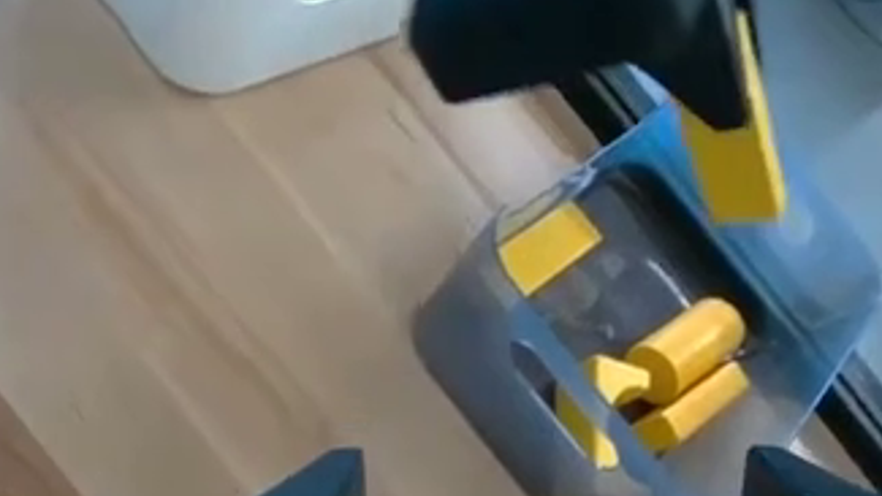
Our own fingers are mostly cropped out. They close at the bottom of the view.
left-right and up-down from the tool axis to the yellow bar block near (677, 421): 0.074 m to the right; 0.113 m down
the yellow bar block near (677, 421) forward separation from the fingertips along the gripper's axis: 0.247 m
